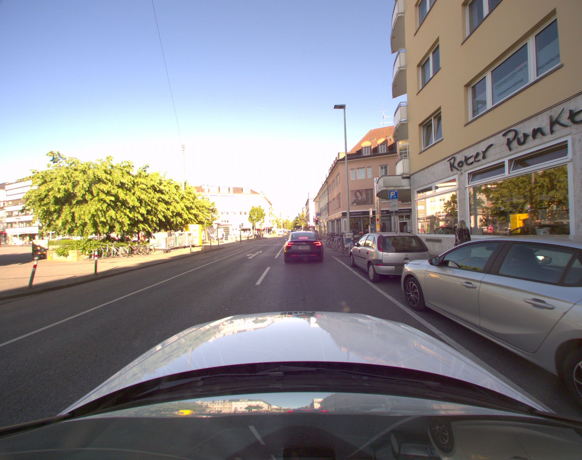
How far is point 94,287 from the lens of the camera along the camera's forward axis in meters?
6.96

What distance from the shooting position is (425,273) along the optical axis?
380cm

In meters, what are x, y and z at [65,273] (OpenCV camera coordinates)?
(-9.82, 1.90, 9.34)

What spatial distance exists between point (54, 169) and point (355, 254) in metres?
19.0

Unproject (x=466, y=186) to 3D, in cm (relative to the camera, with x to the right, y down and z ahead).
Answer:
(670, -162, 851)

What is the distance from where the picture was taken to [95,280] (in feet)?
27.2

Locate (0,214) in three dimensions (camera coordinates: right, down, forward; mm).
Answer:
(-96213, -4607, 71080)

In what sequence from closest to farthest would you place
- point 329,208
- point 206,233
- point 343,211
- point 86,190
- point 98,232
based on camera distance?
point 86,190 < point 98,232 < point 343,211 < point 206,233 < point 329,208

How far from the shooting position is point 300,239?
9706mm

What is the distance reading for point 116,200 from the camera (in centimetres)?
1492

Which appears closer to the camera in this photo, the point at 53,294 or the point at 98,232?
the point at 53,294

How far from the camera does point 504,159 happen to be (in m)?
6.98

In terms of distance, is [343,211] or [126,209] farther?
[343,211]

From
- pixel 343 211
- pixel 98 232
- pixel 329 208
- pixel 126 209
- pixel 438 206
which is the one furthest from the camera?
pixel 329 208

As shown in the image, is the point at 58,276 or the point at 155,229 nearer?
the point at 58,276

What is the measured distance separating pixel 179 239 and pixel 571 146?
2297cm

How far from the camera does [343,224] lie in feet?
102

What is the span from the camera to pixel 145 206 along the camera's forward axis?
55.1ft

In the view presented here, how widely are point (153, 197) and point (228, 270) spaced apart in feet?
45.5

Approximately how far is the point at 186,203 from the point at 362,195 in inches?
871

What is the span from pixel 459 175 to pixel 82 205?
68.8 ft

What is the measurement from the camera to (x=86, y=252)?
43.4 ft

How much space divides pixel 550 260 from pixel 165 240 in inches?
824
